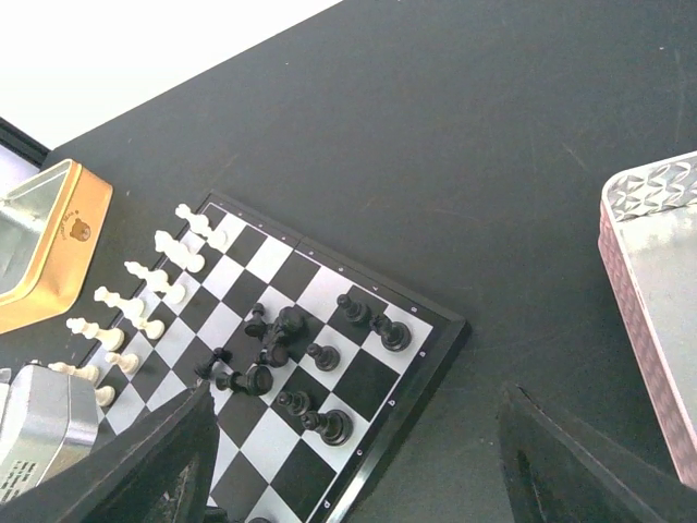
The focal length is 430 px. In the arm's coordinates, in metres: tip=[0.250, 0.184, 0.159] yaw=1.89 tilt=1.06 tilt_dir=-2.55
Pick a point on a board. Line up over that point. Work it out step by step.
Board: pixel (277, 473)
Where the gripper would land: (488, 472)
Offset right in the picture ≈ -0.116 m
Offset up in the picture ≈ 0.003 m
Picture right, in the arm's axes = (cos(yaw), sin(yaw)) = (cos(1.89), sin(1.89)) = (-0.314, 0.949)
Picture up, in the arm's axes = (-sin(yaw), cos(yaw)) = (-0.949, -0.314)
Move = offset right · picture right + offset up · picture up = -0.116 · (-0.314, 0.949) + 0.003 · (-0.949, -0.314) = (0.034, -0.111) m
New position = tip + move = (0.250, 0.184) + (0.034, -0.111) = (0.284, 0.073) m
Length of the move = √(0.034² + (-0.111)²) = 0.116 m
Lined up before moving (within 0.02 m)? 0.116 ≥ 0.02, so no
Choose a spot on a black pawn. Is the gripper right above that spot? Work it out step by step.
Black pawn: pixel (325, 356)
Where the gripper would land: (488, 472)
Offset right in the picture ≈ -0.081 m
Offset up in the picture ≈ 0.064 m
Picture right, in the arm's axes = (cos(yaw), sin(yaw)) = (cos(1.89), sin(1.89)) = (-0.314, 0.949)
Picture up, in the arm's axes = (-sin(yaw), cos(yaw)) = (-0.949, -0.314)
Move = offset right · picture right + offset up · picture up = -0.081 · (-0.314, 0.949) + 0.064 · (-0.949, -0.314) = (-0.035, -0.097) m
New position = tip + move = (0.250, 0.184) + (-0.035, -0.097) = (0.215, 0.087) m
Length of the move = √((-0.035)² + (-0.097)²) = 0.103 m
Lined up (within 0.02 m)? 0.103 ≥ 0.02, so no
